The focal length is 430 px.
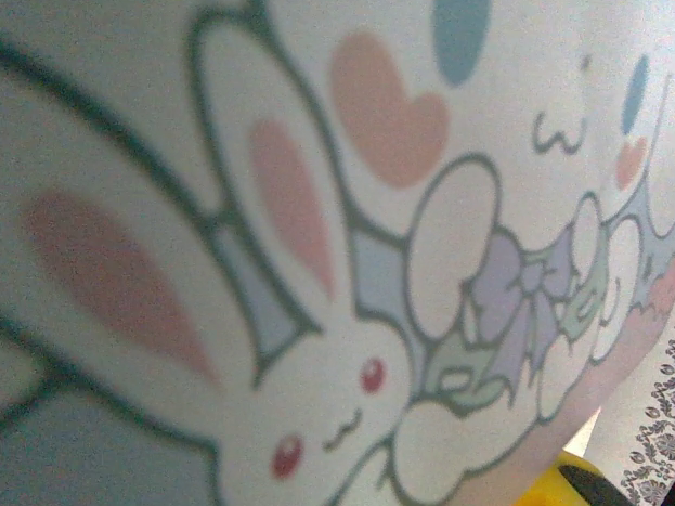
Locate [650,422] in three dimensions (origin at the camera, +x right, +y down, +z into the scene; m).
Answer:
(0.401, 0.216, 0.542)

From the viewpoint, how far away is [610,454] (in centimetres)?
55.2

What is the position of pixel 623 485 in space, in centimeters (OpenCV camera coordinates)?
(36.0, 29.3, 53.3)

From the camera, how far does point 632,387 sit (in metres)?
0.566

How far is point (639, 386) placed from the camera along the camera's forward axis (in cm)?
56.2

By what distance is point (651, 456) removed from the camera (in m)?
0.529

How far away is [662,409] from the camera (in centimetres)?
54.0

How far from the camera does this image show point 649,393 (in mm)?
554

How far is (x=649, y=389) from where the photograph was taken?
556 millimetres

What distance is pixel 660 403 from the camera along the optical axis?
1.784ft

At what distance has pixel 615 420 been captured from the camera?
0.562 m
